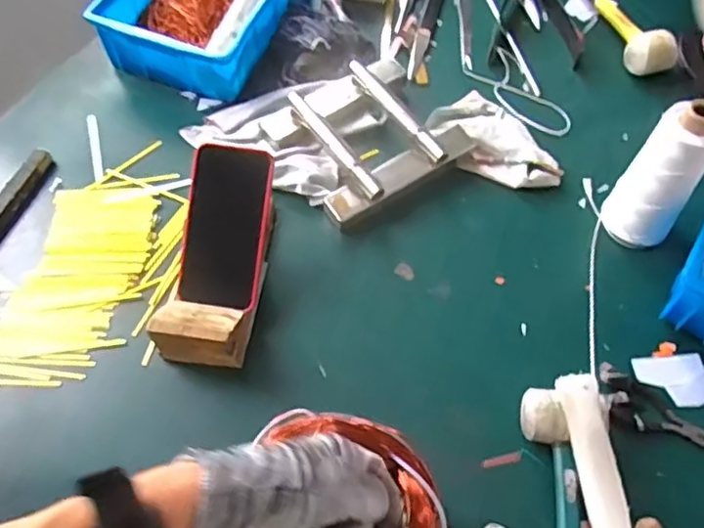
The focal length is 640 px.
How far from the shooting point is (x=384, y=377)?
25.10 inches

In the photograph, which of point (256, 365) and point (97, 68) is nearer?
point (256, 365)

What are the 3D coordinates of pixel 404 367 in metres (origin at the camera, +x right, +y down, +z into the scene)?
(0.053, 0.104, 0.645)

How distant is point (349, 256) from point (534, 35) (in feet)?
1.442

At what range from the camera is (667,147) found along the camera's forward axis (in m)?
0.622

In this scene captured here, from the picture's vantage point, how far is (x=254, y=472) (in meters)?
0.313

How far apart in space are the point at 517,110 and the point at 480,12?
0.188 metres

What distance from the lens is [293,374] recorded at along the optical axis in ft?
2.084

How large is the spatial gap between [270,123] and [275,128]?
0.034 ft

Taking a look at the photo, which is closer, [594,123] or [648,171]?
[648,171]

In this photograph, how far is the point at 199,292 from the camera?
0.648m

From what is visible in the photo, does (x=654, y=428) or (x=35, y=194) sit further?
(x=35, y=194)

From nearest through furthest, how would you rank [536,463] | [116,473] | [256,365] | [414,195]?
[116,473] < [536,463] < [256,365] < [414,195]

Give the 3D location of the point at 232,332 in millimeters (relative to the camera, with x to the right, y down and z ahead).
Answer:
(-113, 65, 603)

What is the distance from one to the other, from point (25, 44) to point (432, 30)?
101.8 cm

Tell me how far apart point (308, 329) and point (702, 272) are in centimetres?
39.7

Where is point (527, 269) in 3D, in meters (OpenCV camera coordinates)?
(0.193, 0.006, 0.702)

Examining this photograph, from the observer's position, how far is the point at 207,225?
64.4cm

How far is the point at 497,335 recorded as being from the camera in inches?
26.07

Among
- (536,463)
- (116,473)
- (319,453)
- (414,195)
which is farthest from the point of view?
(414,195)

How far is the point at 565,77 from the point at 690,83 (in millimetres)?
163

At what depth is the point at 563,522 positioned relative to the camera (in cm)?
54.7

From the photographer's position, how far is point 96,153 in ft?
2.566
